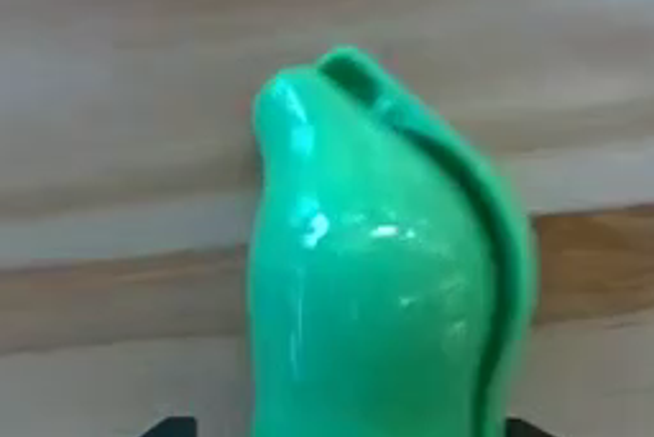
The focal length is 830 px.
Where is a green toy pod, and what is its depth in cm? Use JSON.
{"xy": [376, 384], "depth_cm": 8.6}
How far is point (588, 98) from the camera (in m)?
0.10
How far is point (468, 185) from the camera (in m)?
0.09
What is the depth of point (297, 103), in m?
0.09
